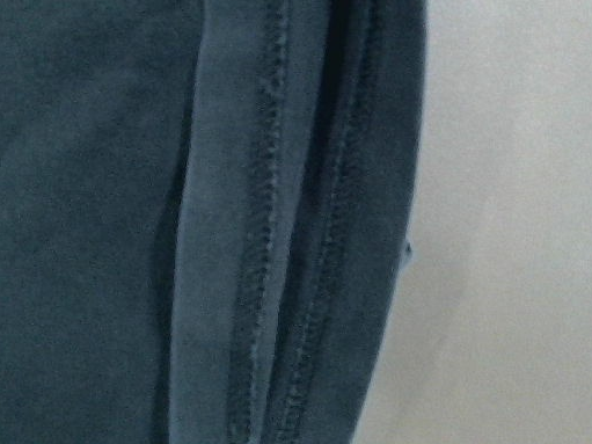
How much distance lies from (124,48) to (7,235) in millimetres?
53

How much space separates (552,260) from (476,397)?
0.050 metres

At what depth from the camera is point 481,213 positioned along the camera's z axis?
0.540 feet

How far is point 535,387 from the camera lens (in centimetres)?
17.7

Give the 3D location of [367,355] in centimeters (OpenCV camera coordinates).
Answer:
(1.9, 3.5, 14.4)

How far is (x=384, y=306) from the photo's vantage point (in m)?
0.142

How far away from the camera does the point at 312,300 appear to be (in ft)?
0.457

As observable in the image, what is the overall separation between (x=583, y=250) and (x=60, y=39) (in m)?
0.166

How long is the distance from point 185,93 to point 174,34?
0.015 metres

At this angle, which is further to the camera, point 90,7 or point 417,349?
point 417,349

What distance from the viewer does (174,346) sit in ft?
0.455

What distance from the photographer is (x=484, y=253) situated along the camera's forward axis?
0.546ft

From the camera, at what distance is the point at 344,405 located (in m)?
0.146

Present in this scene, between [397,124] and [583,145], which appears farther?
[583,145]

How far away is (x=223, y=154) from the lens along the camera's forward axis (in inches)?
5.14

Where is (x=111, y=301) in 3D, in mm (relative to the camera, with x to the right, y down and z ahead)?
(-47, 20, 138)

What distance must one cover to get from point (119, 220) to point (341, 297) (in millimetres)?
60

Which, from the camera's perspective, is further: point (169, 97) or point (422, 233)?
point (422, 233)

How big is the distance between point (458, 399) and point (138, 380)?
9.8 centimetres

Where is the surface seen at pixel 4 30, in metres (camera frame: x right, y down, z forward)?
(-0.068, -0.044, 0.122)

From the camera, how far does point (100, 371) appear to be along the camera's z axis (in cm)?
14.0
